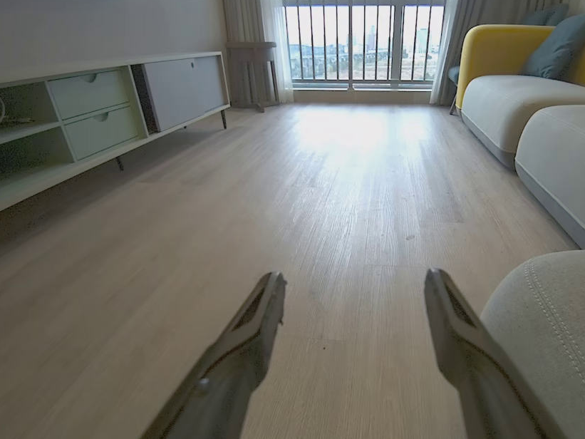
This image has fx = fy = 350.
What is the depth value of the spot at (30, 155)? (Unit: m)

Approx. 1.490 m.

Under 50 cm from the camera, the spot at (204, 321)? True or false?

False.

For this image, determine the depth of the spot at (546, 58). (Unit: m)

Approx. 1.850 m.

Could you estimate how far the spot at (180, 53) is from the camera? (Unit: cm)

Approx. 267.6 cm.

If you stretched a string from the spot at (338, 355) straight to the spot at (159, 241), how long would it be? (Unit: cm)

Approx. 78.1 cm.

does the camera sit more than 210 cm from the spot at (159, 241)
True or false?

False.

